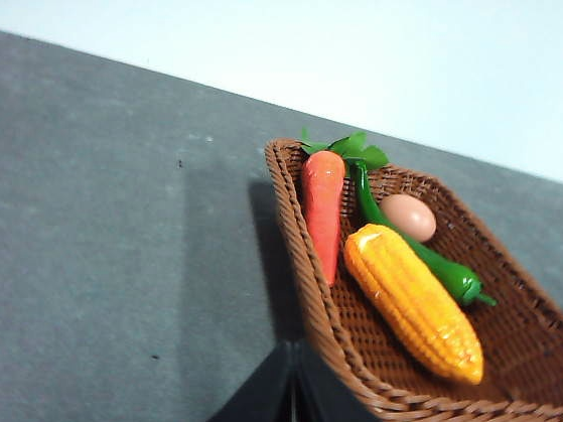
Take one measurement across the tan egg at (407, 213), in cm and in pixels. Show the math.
Physical size ≈ 5.7 cm
Edge pixels: (383, 199), (435, 230)
Size in pixels = √((435 − 383)² + (230 − 199)²) = 61 px
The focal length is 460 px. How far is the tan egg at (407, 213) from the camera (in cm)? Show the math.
Depth = focal length × physical size / size in pixels = 460 × 5.7 / 61 = 43.0 cm
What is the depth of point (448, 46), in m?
0.713
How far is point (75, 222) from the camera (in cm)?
33.1
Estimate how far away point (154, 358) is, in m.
0.258
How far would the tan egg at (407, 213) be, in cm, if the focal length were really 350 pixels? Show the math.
Depth = focal length × physical size / size in pixels = 350 × 5.7 / 61 = 32.7 cm
